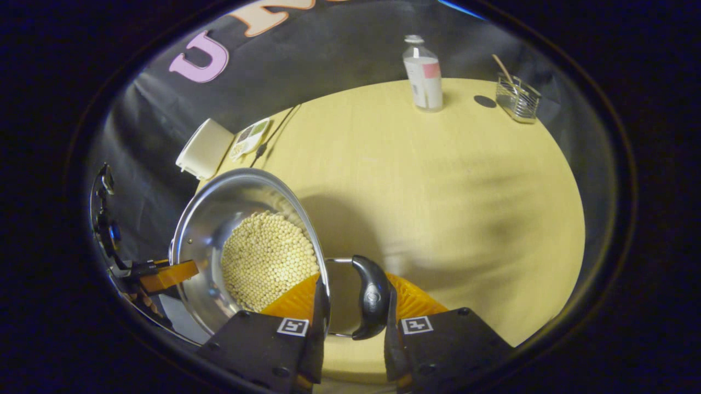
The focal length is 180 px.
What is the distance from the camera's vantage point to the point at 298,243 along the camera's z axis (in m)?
0.19

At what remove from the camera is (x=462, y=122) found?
25.0 cm

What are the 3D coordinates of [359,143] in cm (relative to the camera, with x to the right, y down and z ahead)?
(1.5, -12.3, 31.3)

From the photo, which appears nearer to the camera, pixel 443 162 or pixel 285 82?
pixel 443 162

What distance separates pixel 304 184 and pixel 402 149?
0.19 m

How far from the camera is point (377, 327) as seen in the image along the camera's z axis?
9.0 cm

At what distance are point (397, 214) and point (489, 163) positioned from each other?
0.18m

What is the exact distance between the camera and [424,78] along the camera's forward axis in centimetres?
20.7

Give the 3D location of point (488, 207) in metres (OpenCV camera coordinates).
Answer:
(0.185, 0.009, 0.184)

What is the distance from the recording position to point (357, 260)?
0.393 feet

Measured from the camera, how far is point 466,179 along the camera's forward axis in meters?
0.21

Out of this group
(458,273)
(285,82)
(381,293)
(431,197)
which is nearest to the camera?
(381,293)

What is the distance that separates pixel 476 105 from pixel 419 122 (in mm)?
159

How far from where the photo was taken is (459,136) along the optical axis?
24.2 centimetres

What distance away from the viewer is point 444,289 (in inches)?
6.55

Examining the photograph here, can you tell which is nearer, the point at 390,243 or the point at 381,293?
the point at 381,293

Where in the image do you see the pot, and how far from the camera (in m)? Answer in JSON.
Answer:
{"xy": [208, 219], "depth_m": 0.194}

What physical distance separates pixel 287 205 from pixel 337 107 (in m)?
0.36
